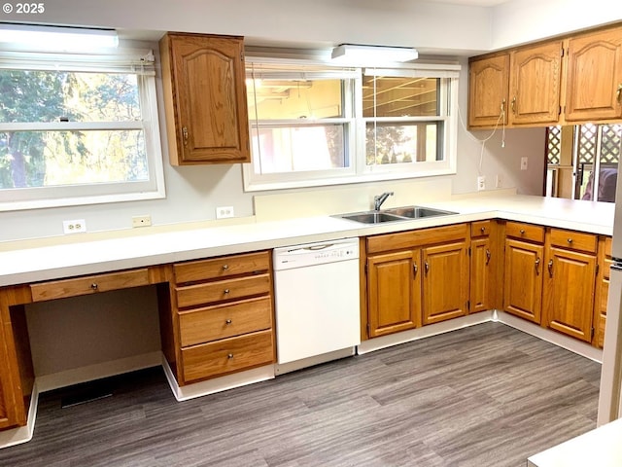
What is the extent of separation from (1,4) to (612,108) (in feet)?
12.1

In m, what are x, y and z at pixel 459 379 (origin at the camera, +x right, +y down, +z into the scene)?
(0.93, 0.92, 2.94)

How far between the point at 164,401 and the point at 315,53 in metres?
2.59

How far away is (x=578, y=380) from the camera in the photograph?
2.87 meters

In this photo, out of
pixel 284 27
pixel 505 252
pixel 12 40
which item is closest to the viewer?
pixel 12 40

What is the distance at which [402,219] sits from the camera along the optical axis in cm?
357

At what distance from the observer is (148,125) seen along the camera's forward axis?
3.07 meters

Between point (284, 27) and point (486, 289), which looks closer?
point (284, 27)

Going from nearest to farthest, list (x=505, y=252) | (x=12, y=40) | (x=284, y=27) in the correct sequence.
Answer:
(x=12, y=40) < (x=284, y=27) < (x=505, y=252)

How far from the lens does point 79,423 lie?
8.61ft

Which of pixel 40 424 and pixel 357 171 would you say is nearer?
pixel 40 424

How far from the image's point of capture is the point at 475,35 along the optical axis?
3.73 metres

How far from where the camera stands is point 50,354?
2967 millimetres

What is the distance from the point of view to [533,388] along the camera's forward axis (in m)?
2.81

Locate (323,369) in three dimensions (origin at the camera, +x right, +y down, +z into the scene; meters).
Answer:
(0.08, 0.92, 3.15)

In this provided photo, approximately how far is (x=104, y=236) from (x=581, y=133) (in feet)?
21.5

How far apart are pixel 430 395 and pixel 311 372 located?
785mm

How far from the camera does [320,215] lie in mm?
3639

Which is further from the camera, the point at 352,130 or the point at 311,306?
the point at 352,130

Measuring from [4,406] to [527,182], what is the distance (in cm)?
452

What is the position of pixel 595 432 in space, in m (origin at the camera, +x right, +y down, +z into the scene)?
(0.59, 0.41, 0.97)

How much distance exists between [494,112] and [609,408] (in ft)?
9.80

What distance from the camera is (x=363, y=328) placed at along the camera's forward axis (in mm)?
3273
